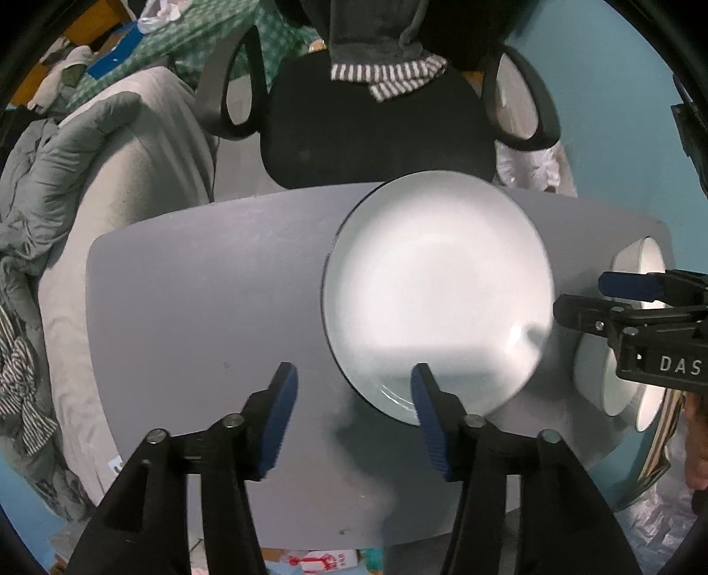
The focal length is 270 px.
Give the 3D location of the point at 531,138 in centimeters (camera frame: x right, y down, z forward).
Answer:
(30.3, -27.2, 32.8)

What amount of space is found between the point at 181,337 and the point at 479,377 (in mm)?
253

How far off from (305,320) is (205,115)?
332 millimetres

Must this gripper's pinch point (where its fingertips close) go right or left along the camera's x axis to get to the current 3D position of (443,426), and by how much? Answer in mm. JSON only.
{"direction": "right", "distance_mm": 29}

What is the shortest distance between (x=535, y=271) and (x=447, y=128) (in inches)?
16.18

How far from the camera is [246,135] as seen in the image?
1.276ft

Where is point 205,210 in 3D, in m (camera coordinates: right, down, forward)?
(-0.130, -0.077, 0.205)

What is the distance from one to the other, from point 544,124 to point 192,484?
2.245 ft

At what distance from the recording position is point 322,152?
1.408 feet

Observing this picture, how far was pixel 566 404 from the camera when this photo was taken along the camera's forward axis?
0.223 meters

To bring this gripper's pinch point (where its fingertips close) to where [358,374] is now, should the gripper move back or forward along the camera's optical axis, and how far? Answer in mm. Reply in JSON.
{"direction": "forward", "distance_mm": 37}

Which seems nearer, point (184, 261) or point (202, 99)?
point (184, 261)

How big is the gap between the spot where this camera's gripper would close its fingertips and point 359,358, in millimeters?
49

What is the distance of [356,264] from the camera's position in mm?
182

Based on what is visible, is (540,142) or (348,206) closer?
(348,206)

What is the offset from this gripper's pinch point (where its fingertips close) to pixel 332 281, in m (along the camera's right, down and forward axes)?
(-0.012, -0.045, 0.030)

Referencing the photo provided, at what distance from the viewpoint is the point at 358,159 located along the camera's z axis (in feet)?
1.423

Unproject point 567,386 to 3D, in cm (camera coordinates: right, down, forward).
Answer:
(24.2, 9.9, 22.3)

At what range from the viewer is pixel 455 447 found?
7.0 cm

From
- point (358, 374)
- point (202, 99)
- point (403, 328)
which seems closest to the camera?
point (358, 374)

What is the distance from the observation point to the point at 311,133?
42.6 centimetres

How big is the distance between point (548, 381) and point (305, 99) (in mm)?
599

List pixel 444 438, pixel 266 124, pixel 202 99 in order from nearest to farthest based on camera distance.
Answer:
pixel 444 438 < pixel 202 99 < pixel 266 124

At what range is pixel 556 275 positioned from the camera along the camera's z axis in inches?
8.67

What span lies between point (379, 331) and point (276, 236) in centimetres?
10.9

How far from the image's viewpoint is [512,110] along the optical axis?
25.98 inches

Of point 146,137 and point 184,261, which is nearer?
point 184,261
